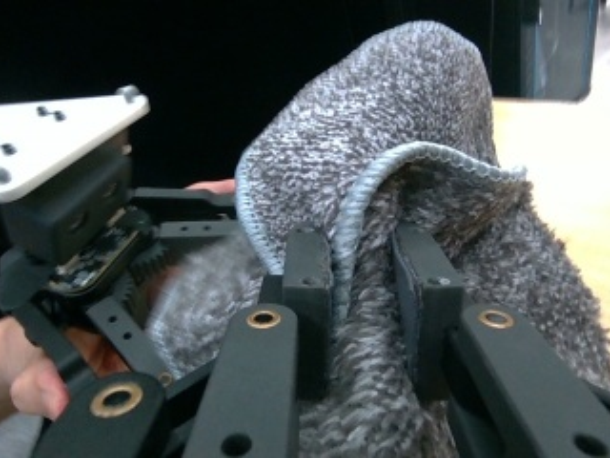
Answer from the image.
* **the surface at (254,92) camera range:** 111.7 centimetres
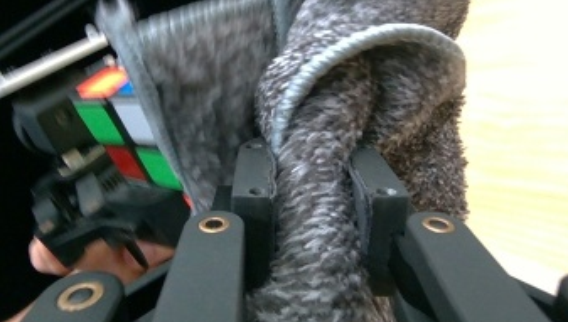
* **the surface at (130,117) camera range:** 11.0 centimetres
